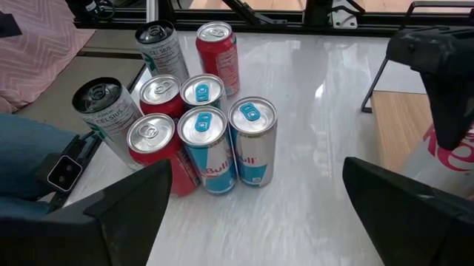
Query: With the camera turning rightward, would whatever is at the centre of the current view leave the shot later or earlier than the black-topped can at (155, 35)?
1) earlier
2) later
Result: 2
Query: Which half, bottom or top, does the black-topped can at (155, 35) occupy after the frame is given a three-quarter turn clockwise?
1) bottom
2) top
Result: 1
